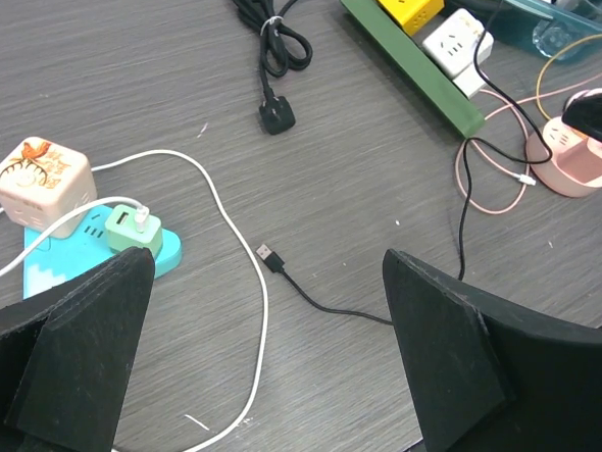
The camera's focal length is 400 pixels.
Scanning the photo from its right edge to its left, does the centre come before or after the teal triangular socket?
=> before
Suppose the pale green plug and the pink cube adapter switched positions. On which side of the pink cube adapter would the pale green plug then be, left or right?
=> left
If fog creeps into the image from the top edge, which of the teal triangular socket or the pink cube adapter is swallowed first?
=> the pink cube adapter
If the pink cube adapter tows the pale green plug behind it, which way is the pair heading in the image, right or left?
=> left
Pushing the teal triangular socket leftward: does that bring it nearer the image centre?
=> no
